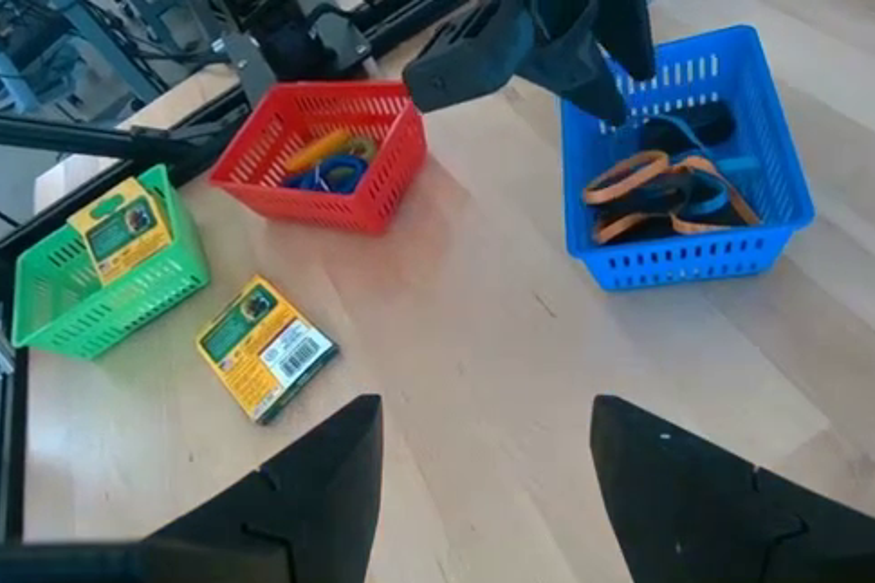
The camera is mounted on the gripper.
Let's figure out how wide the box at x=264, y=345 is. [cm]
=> Roughly 7.1 centimetres.
